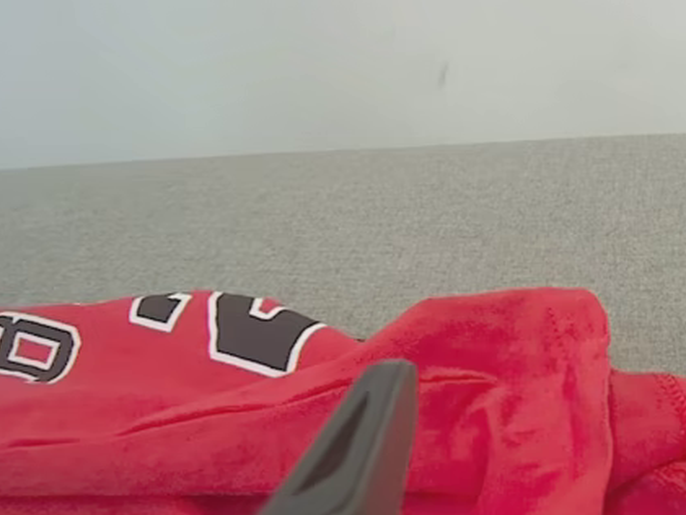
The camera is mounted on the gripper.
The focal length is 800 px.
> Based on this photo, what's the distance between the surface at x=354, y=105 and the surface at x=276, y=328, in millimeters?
445 millimeters
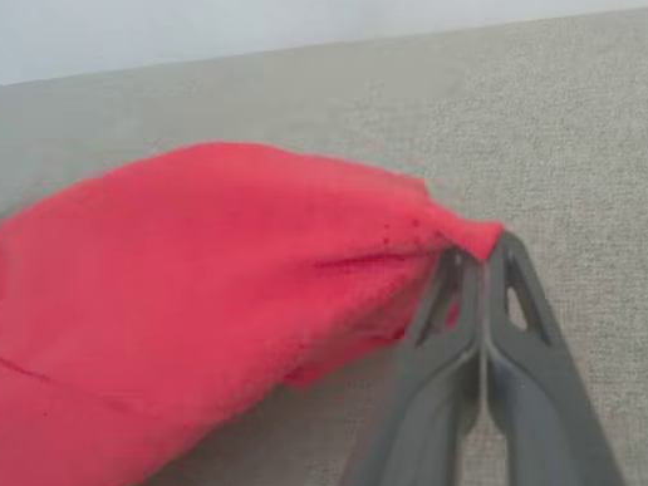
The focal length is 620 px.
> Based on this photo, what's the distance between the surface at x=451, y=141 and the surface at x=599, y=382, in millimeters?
146 millimeters
